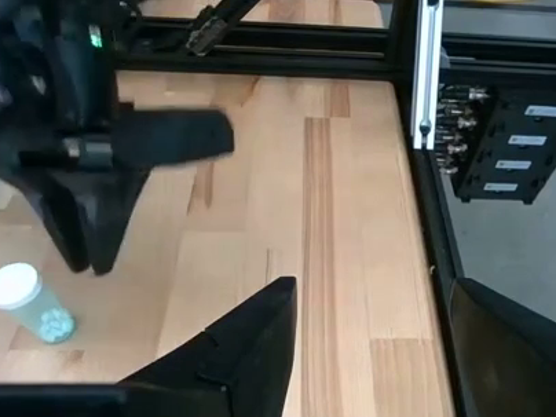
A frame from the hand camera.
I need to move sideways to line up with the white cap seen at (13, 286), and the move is 7.4 in to the left.
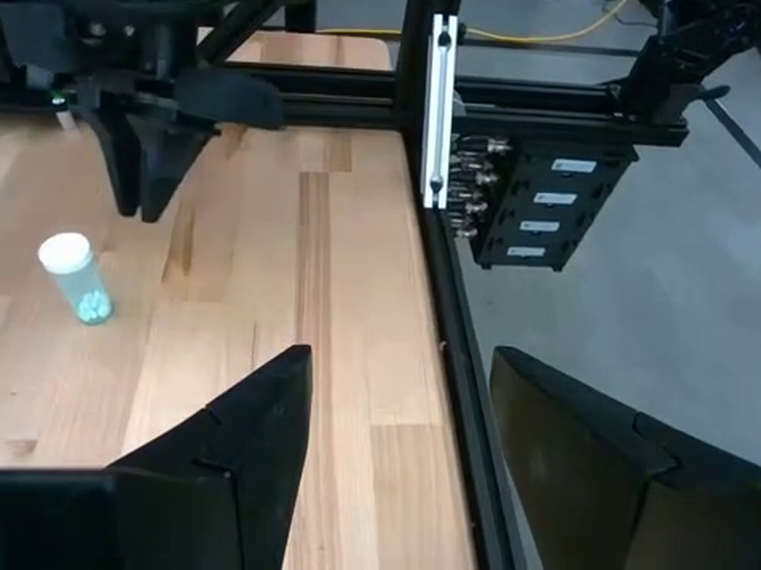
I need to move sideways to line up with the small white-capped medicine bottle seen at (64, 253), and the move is 6.9 in to the left.
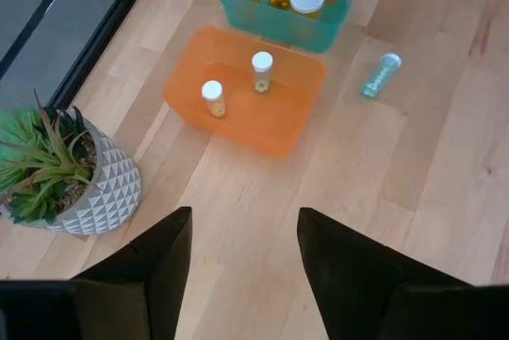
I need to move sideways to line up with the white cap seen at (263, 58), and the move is 2.0 in to the right.
